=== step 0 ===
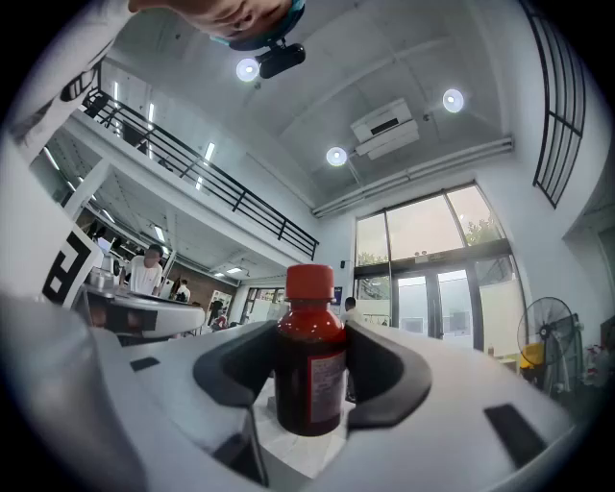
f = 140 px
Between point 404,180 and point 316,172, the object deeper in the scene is point 316,172.
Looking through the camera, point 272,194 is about 13.1 ft away.
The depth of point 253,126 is 12.1 ft.
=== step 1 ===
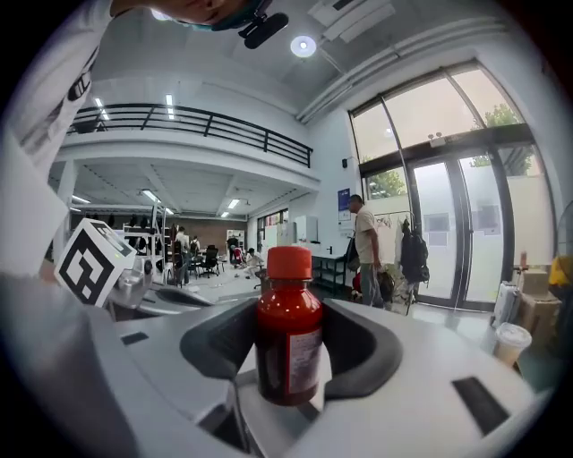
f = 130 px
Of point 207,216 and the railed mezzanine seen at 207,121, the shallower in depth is the railed mezzanine seen at 207,121.
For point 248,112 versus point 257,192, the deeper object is point 257,192.
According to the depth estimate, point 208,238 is 20.8 ft from the camera.
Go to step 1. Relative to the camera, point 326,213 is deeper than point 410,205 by 4.2 ft.
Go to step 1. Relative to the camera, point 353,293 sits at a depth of 7.6 ft.
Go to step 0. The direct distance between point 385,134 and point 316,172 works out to 8.5 ft.
